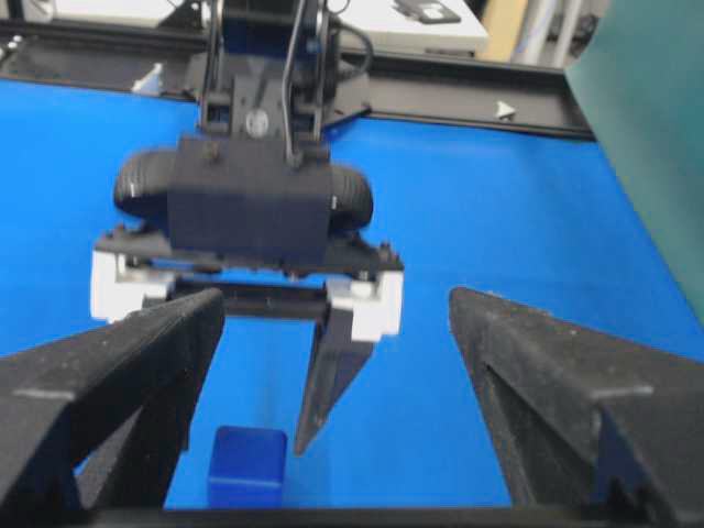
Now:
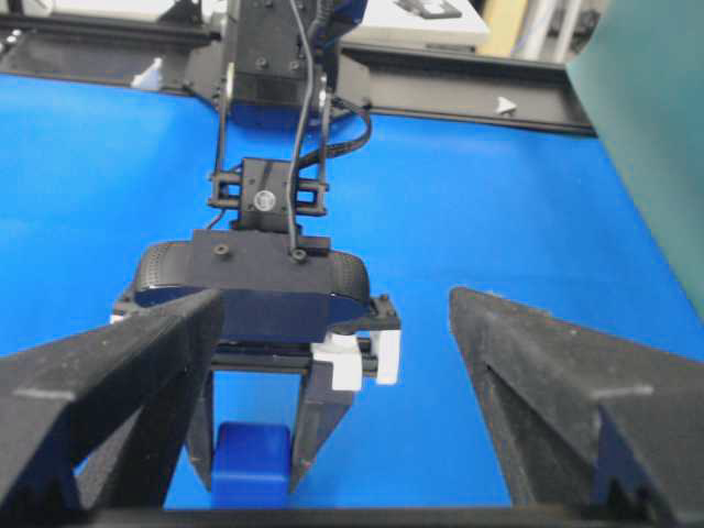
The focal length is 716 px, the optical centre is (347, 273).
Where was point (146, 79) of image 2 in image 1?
[147, 84]
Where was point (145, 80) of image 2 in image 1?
[146, 86]
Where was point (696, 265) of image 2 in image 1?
[696, 269]
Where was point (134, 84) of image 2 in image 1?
[135, 89]
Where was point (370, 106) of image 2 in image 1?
[370, 110]
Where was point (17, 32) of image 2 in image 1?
[17, 38]
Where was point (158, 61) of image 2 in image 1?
[159, 66]
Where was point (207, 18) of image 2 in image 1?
[206, 22]
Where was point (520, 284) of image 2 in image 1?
[520, 288]
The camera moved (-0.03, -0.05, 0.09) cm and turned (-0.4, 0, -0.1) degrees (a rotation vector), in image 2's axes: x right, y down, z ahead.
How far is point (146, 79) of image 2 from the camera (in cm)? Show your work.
Same point in image 1: (147, 84)
Lens distortion: small
With the camera's turn undone = (147, 84) rotated by (0.4, 0, 0.1) degrees = (147, 78)
Parallax in x = 147 - 146 = 1 px, too small to triangulate
Depth ≈ 74.6 cm
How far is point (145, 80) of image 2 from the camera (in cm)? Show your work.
Same point in image 1: (146, 86)
Lens distortion: small
With the camera's turn undone = (146, 86) rotated by (0.4, 0, 0.1) degrees = (146, 80)
Parallax in x = 146 - 145 = 1 px, too small to triangulate
Depth ≈ 74.6 cm
